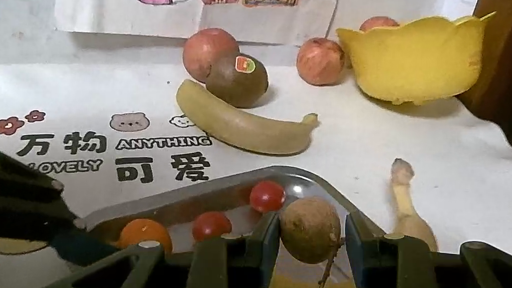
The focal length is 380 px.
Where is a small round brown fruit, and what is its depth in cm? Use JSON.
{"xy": [237, 78], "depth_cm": 37.0}
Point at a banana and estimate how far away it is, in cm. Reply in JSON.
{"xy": [253, 132], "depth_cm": 32.5}
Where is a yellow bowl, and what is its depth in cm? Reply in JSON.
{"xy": [429, 58], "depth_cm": 40.0}
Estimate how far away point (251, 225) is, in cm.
26.0
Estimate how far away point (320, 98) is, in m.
0.467
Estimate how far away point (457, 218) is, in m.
0.324
